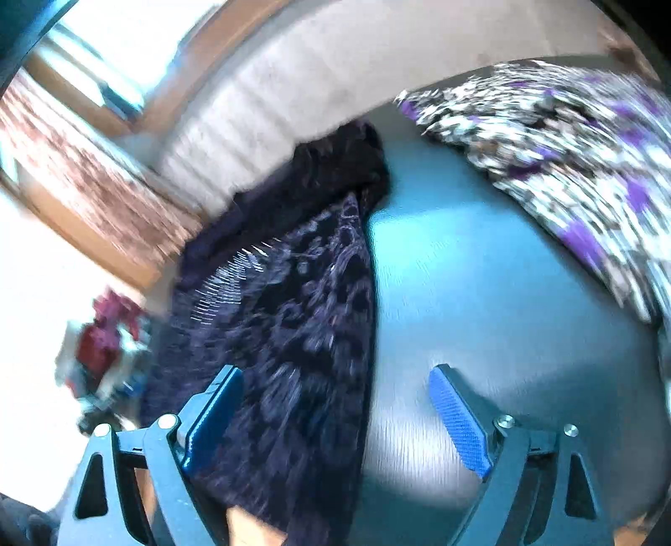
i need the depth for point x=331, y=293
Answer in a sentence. Point x=331, y=293 sits 7.3 inches from the camera.
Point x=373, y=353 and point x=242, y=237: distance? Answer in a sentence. Measured point to point, point x=373, y=353 and point x=242, y=237 are 10.0 inches apart.
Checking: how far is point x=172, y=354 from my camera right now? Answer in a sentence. Point x=172, y=354 is at a depth of 12.5 inches.
